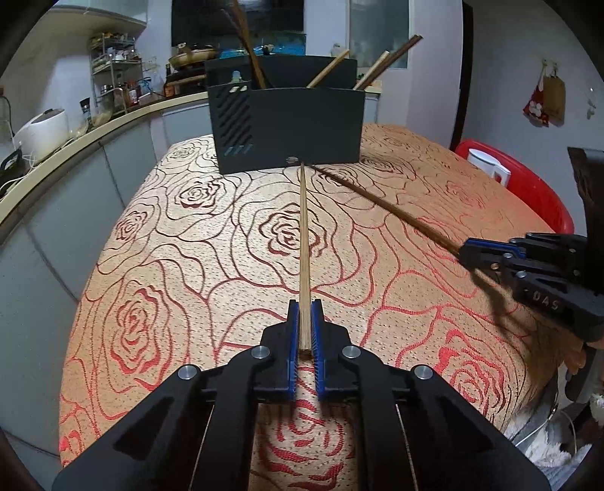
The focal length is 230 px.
[request] The table at pixel column 170, row 264 closer than the dark utensil holder at pixel column 291, row 128? (yes/no)
[reply] yes
[request] The dark chopstick at pixel column 385, row 206 closer than the white jug at pixel column 491, row 166? (yes/no)
[reply] yes
[request] The light bamboo chopstick at pixel column 303, row 234 closer than point column 432, row 104? (yes/no)
[reply] yes
